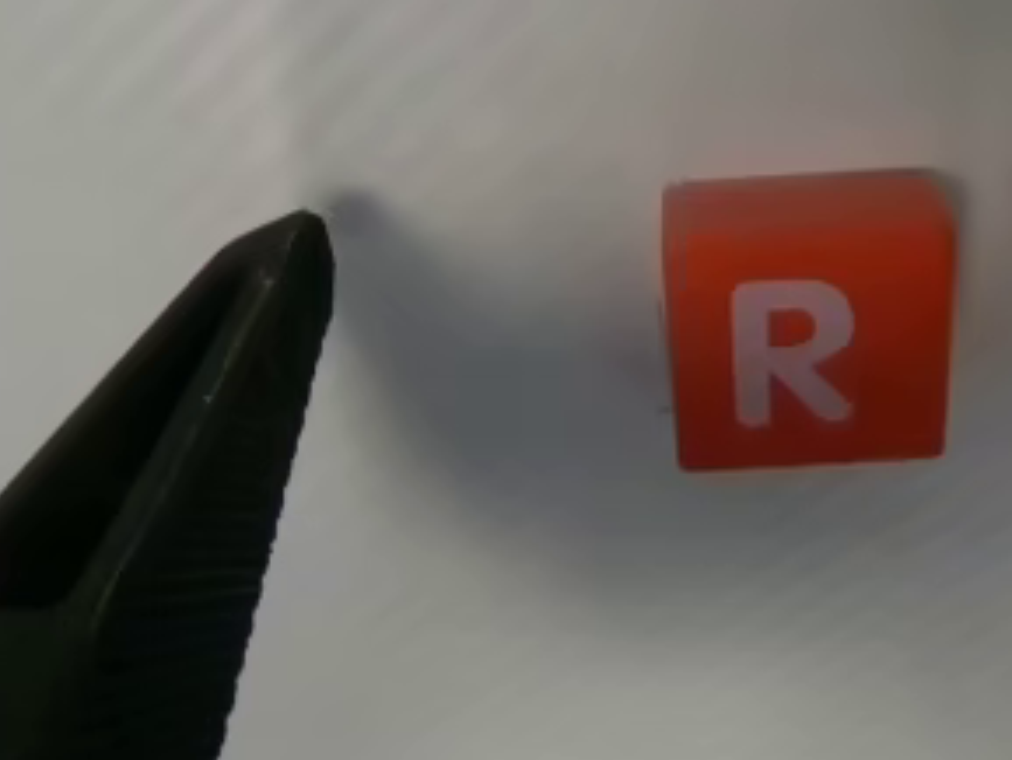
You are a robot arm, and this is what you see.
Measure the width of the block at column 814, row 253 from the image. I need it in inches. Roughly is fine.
1 in.

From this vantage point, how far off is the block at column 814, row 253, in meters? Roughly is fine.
0.11 m.

